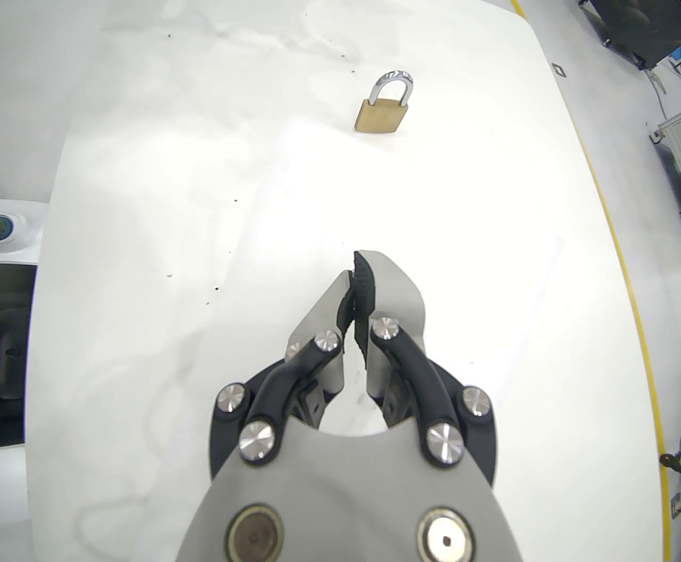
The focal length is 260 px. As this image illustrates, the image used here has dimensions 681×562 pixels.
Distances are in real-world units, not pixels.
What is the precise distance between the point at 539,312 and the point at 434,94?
10.75 inches

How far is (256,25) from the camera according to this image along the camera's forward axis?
0.873ft

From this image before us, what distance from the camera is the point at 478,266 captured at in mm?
250

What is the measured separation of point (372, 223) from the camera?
23.2 cm

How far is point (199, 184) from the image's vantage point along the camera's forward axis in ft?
0.673

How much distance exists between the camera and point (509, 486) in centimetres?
20.0

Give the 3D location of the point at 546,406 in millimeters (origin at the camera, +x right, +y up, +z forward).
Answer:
(191, -131, 228)

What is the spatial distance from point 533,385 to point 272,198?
11.53 inches

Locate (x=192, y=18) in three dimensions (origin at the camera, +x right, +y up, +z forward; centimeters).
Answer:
(-16.1, 26.5, 25.0)

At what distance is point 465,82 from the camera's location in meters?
0.322

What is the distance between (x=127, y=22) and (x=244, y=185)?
0.232m

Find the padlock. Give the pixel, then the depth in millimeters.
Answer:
[384, 108], 237 millimeters

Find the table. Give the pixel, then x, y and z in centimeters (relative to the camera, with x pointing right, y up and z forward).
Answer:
[160,213], at (-14.2, 4.2, 19.2)

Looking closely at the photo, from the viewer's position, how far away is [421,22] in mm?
334

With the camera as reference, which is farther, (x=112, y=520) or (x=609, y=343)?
(x=609, y=343)

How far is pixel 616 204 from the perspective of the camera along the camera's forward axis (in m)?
1.509

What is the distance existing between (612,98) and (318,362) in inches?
127.61

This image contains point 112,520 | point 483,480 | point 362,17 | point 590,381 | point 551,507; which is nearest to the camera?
point 483,480
